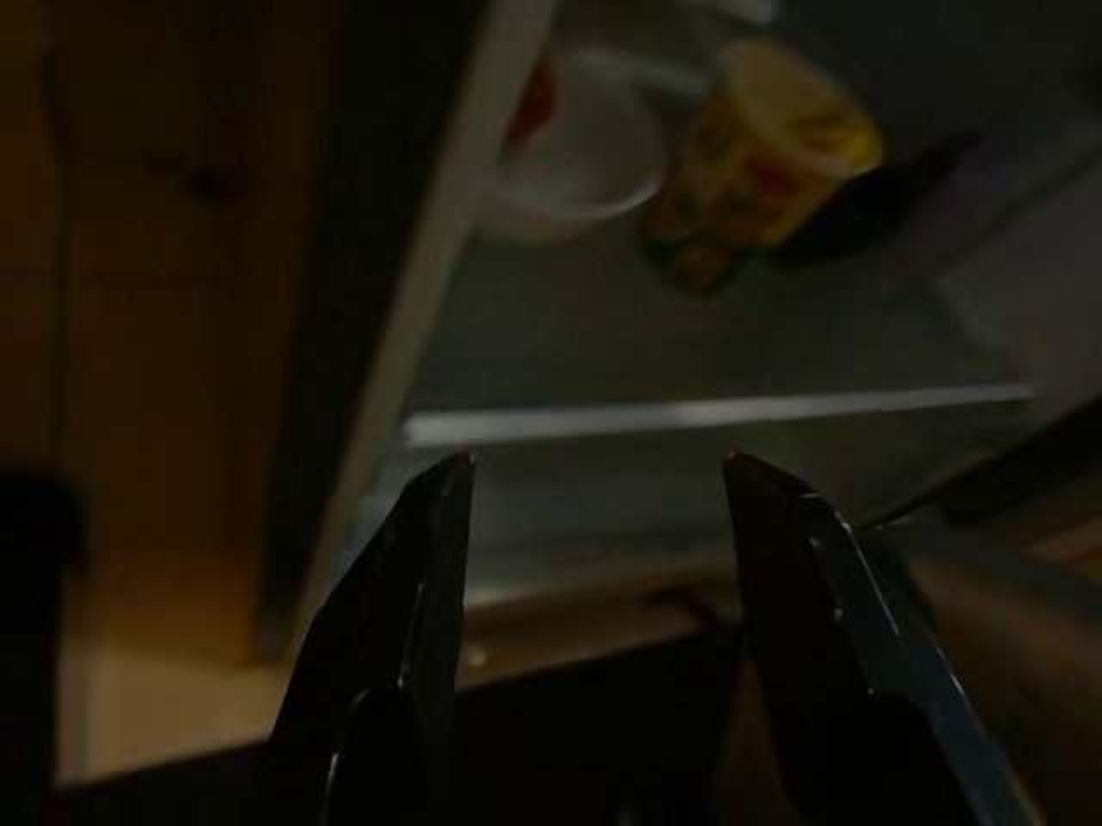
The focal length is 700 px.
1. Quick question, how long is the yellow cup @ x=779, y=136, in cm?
close to 12.2 cm
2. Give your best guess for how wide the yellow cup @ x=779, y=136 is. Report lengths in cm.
Approximately 7.3 cm.
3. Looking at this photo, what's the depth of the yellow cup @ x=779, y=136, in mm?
The depth is 309 mm.
